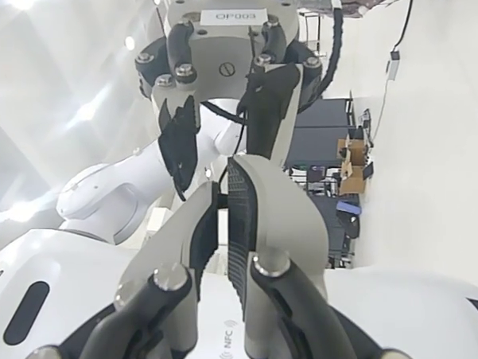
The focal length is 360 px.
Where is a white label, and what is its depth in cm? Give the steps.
Pixel: (214, 15)
Edges: (201, 17), (266, 16)
Apparent size = sqrt((266 - 201)**2 + (17 - 16)**2) = 65 px
Actual size ~ 3.7 cm
Distance from the camera = focal length * actual size / apparent size = 360 * 3.7 / 65 = 20.5 cm
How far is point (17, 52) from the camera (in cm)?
439.8
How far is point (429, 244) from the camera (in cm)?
247.5
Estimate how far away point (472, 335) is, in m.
0.32
